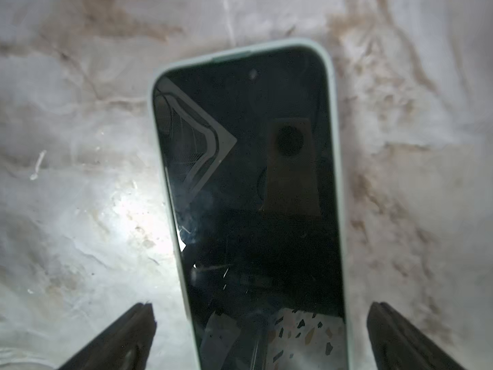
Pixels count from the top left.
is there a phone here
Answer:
yep
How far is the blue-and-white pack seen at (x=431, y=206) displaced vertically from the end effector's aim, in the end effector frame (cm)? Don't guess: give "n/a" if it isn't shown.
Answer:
n/a
